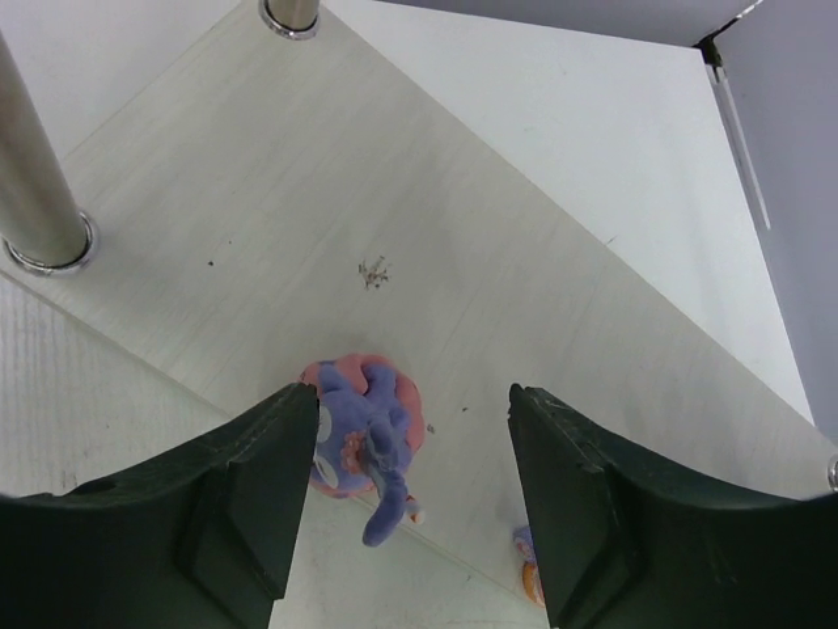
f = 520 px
Q1. Measure how far the metal leg seen at <47, 236> is from the gripper's fingertips. I need it in cm.
A1. About 13 centimetres.

Q2. Say whether the bunny seen at <371, 433> is less than 5 centimetres from the pincer tips.
A2. Yes.

